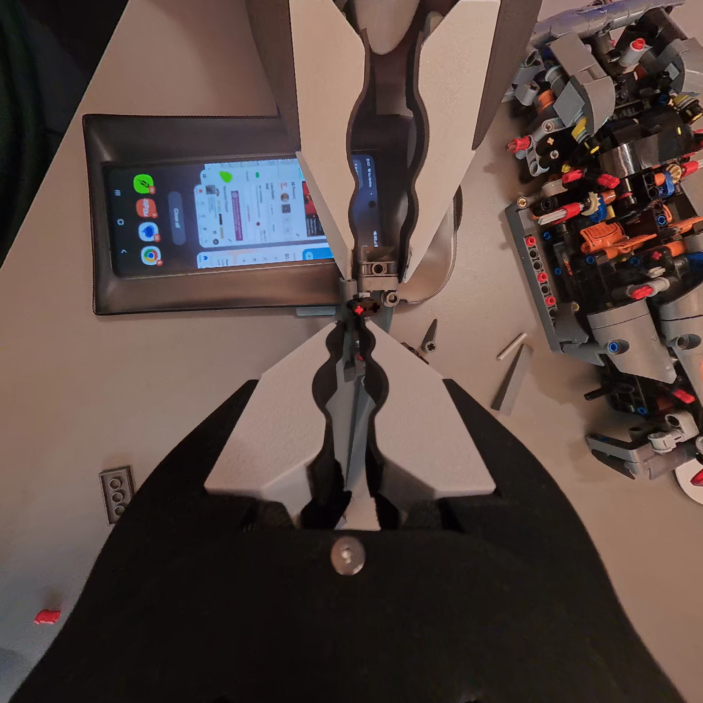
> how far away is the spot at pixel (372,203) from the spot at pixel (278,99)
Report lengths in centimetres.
Around 7.5 centimetres.
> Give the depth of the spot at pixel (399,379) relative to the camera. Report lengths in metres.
Depth: 0.095 metres.
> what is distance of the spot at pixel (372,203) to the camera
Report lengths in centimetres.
Roughly 17.1 centimetres.
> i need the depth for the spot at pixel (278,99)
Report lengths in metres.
The camera is 0.108 metres from the spot at pixel (278,99).
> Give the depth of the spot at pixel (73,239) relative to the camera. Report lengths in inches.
About 6.9 inches.
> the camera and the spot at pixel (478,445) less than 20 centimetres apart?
Yep.
